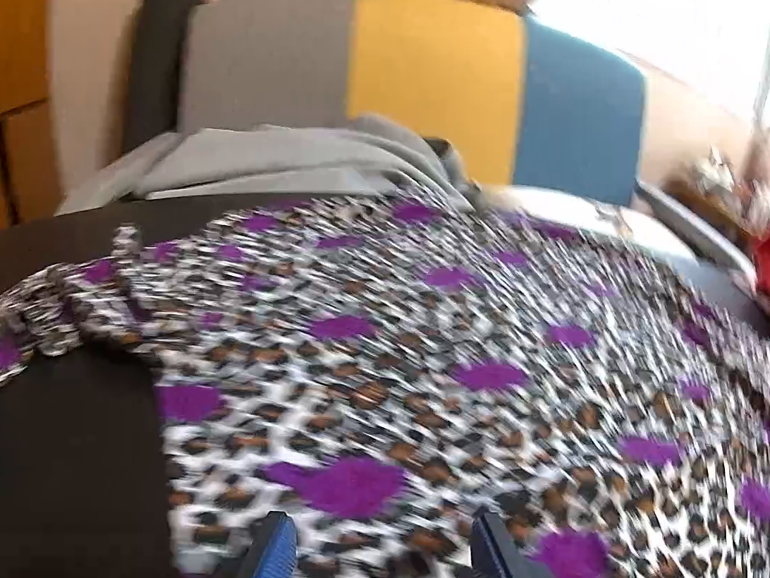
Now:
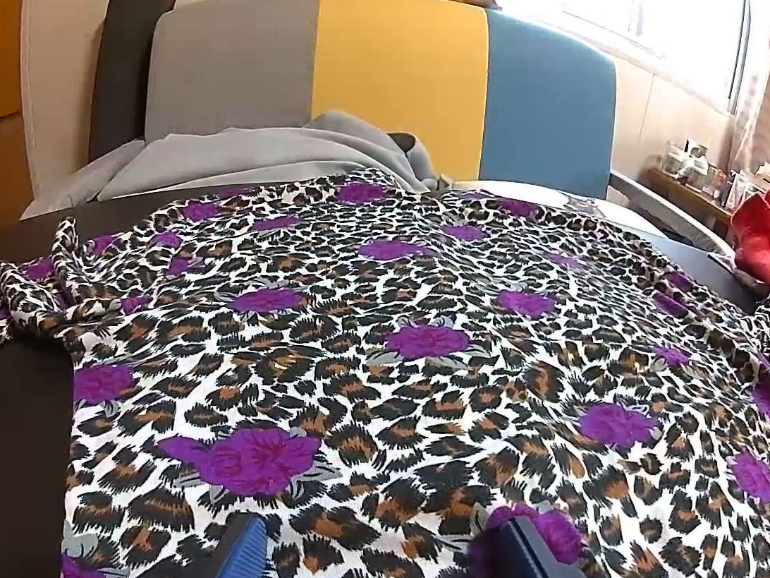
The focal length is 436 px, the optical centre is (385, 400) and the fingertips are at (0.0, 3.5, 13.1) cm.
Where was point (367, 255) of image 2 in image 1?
[428, 283]
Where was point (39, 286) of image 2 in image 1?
[102, 294]
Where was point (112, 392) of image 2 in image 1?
[201, 412]
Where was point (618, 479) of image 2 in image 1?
[648, 497]
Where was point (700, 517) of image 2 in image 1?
[710, 534]
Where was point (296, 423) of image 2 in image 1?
[384, 451]
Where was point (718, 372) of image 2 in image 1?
[734, 408]
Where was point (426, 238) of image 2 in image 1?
[479, 266]
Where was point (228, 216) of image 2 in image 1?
[287, 230]
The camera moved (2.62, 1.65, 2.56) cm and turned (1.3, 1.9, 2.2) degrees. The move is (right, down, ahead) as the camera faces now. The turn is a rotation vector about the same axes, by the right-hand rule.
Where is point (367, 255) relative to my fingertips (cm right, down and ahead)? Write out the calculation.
Same point in image 1: (428, 283)
Lens distortion: small
Corrected for the turn = (428, 283) rotated by (-1.3, -1.9, -2.2) degrees = (409, 293)
Disparity in x = 409 - 367 = 42 px
Pixels from centre = 409 - 385 = 24 px
Depth = (focal length * move right - pixels from centre * move ahead) / disparity = (436 * 2.62 - 24 * 2.56) / 42 = (1142.32 - 61.44) / 42 = 1080.88 / 42 = 25.7 cm
Right of the camera ~ -1.1 cm
Down from the camera ~ -8.9 cm
From the fingertips = (right, down, depth) - fingertips = (-1.1, -8.9, 25.7) - (0.0, 3.5, 13.1) = (-1.1, -12.4, 12.6) cm
Between the fingers? no
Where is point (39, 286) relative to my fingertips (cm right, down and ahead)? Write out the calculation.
Same point in image 1: (102, 294)
Lens distortion: too large to triangulate
Depth by eye ~ 19.9 cm
Right of the camera ~ -21.4 cm
Down from the camera ~ -7.1 cm
From the fingertips = (right, down, depth) - fingertips = (-21.4, -7.1, 19.9) - (0.0, 3.5, 13.1) = (-21.4, -10.6, 6.8) cm
Between the fingers? no
